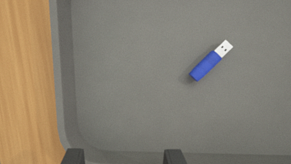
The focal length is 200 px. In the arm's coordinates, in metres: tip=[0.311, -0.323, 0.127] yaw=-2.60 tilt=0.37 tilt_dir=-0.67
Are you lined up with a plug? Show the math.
Plug: pixel (209, 61)
Where the gripper would land: (131, 132)
Gap right in the picture ≈ 0.064 m
Gap up in the picture ≈ 0.064 m
Picture right, in the arm's axes = (cos(yaw), sin(yaw)) = (cos(-2.60), sin(-2.60)) = (-0.857, -0.516)
Picture up, in the arm's axes = (-sin(yaw), cos(yaw)) = (0.516, -0.857)
Move = gap right × picture right + gap up × picture up = 0.064 × (-0.857, -0.516) + 0.064 × (0.516, -0.857) = (-0.022, -0.088) m
Target = tip + move = (0.311, -0.323) + (-0.022, -0.088) = (0.289, -0.411) m
Distance to move = √((-0.022)² + (-0.088)²) = 0.091 m
Lined up (within 0.02 m)? 0.091 ≥ 0.02, so no
